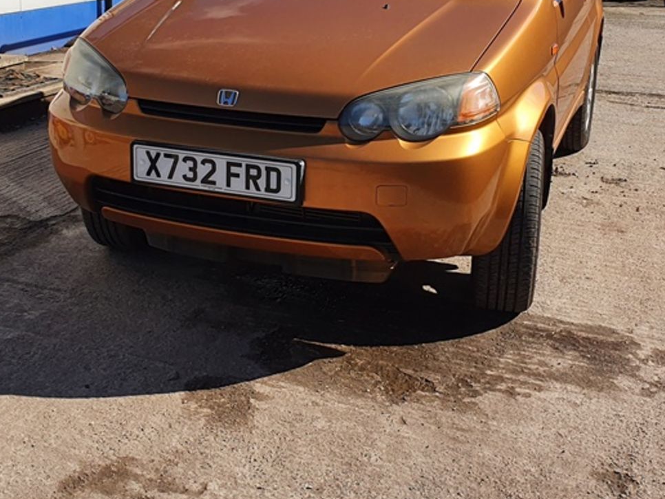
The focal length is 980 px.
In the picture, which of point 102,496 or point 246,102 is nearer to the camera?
point 102,496

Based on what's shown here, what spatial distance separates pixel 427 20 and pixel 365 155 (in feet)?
2.34

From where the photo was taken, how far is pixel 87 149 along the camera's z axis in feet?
11.0

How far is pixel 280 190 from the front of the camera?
10.2ft

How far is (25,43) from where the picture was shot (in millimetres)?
8411

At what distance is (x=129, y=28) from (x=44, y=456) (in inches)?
64.2

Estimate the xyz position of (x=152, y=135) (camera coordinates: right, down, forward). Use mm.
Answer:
(-602, -380, 3219)

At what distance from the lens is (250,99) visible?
10.2 feet

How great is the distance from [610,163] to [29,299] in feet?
12.1

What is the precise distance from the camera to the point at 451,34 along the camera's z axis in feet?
11.0

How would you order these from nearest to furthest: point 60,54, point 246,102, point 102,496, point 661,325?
point 102,496
point 246,102
point 661,325
point 60,54

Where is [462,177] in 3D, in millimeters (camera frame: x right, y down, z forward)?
(400, -225, 3064)

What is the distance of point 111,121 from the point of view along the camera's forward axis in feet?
10.8

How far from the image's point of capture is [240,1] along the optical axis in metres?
3.72

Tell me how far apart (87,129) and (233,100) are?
0.58 m

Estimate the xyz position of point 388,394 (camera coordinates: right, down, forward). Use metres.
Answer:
(0.18, 0.46, 3.21)

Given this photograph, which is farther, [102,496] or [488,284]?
[488,284]

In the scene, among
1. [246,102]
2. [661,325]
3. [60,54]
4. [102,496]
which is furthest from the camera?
[60,54]

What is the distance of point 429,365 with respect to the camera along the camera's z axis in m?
3.41

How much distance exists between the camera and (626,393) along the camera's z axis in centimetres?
329

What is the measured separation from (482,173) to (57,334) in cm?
160

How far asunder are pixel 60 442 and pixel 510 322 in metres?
1.75

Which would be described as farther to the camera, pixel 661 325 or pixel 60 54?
pixel 60 54
